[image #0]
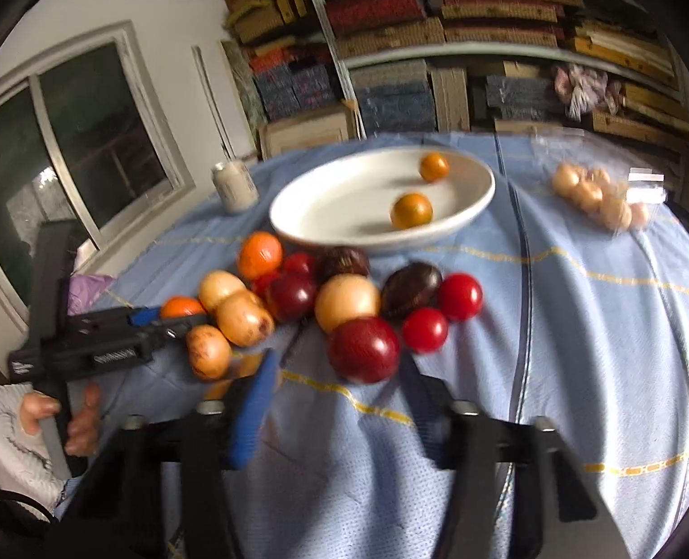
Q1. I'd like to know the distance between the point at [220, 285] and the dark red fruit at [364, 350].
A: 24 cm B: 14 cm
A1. B

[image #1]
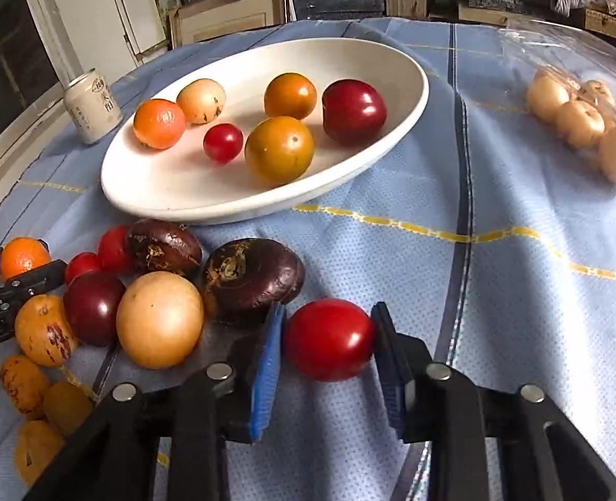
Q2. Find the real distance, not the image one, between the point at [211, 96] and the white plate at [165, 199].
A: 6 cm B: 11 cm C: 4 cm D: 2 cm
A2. B

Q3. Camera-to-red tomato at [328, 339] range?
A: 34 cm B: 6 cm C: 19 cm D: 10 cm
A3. D

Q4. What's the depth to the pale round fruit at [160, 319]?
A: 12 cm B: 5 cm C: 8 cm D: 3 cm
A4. A

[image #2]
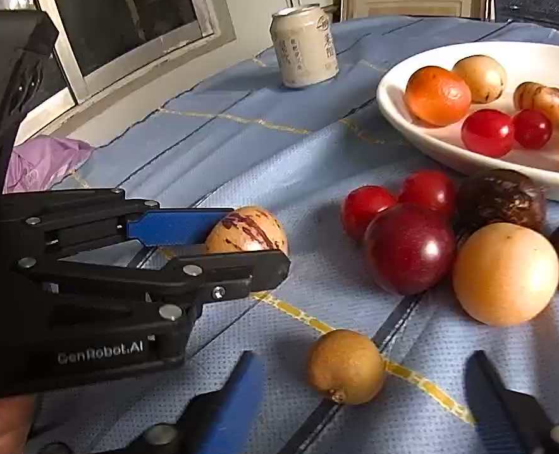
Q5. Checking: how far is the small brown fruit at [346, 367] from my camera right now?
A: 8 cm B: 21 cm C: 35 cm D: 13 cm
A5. D

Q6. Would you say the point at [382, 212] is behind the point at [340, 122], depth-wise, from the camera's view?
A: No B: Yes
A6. A

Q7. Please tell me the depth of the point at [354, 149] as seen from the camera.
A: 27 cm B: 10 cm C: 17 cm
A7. A

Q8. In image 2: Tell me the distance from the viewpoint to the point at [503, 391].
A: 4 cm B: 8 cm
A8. B

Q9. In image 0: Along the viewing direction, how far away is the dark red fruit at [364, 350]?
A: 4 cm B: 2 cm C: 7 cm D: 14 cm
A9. D

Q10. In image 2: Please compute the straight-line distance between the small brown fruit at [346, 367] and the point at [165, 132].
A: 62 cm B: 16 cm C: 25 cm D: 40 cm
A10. D

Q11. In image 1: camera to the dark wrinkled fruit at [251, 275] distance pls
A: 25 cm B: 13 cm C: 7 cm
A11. B

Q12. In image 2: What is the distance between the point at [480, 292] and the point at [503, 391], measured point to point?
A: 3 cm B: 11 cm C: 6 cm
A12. C

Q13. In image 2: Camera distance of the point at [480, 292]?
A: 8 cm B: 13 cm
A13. B

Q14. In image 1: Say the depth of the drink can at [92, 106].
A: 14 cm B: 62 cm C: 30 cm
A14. C

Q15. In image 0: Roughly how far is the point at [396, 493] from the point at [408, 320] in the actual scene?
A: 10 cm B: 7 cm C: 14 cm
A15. A

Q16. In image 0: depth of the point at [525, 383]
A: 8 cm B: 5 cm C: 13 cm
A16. C

